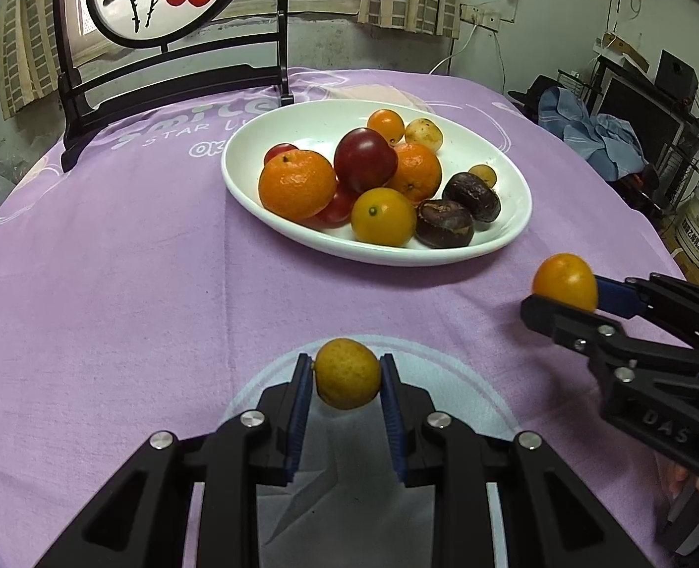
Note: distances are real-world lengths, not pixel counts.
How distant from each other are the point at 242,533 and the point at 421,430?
0.177 feet

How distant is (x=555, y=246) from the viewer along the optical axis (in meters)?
0.217

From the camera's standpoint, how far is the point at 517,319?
6.72 inches

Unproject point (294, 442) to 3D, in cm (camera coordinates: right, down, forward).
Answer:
(-1.5, 4.4, 7.6)

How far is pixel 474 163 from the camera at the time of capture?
278 mm

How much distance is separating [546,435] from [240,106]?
467 millimetres

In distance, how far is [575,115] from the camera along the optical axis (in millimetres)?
795

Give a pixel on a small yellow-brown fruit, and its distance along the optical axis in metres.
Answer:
[346, 379], 0.105 metres

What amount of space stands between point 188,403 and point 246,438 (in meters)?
0.077

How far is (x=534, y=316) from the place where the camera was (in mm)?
127

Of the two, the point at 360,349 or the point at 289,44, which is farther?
the point at 289,44

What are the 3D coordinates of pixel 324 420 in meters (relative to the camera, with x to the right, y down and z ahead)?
(-0.011, 0.062, 0.129)

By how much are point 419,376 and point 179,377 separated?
0.121 meters

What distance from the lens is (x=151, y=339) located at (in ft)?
0.463

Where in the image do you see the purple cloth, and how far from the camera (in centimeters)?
(121, 292), 15.7 centimeters

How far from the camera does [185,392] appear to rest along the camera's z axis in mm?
128

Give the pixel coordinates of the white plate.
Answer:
(244, 182)

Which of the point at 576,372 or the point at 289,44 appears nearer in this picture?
the point at 576,372

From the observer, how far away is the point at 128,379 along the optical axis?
0.409 ft

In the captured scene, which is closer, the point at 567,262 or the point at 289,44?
the point at 567,262
